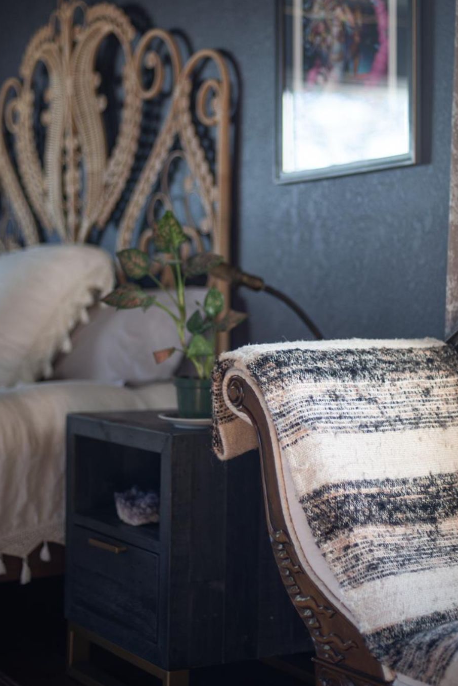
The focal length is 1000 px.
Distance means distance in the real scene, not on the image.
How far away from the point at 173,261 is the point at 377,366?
2.31 ft

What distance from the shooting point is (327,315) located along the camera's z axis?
248 centimetres

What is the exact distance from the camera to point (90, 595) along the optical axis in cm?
218

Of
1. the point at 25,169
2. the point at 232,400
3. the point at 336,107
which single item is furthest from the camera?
the point at 25,169

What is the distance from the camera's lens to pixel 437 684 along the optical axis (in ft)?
4.15

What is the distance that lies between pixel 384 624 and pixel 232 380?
446mm

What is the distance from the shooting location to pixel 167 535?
1.93 m

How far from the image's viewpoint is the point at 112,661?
2354 mm

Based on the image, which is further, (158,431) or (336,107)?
(336,107)

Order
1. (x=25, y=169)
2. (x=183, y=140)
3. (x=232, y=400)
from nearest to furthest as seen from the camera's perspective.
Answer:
(x=232, y=400) < (x=183, y=140) < (x=25, y=169)

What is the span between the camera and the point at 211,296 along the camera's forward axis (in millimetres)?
2107

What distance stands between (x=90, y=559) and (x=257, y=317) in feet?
2.81

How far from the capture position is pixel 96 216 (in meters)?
3.29

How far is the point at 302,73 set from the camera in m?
2.53

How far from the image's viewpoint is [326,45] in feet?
8.08

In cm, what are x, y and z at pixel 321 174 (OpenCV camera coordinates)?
(23, -42, 246)

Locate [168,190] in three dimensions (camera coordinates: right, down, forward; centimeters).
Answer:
(-18, -46, 303)

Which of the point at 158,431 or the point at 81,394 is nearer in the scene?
the point at 158,431

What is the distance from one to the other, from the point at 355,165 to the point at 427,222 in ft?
0.86

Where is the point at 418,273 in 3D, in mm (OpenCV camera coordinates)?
(427, -157, 2237)

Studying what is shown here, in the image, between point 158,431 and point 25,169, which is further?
point 25,169

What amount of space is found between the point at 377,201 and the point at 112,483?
35.5 inches

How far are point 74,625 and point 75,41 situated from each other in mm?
2034
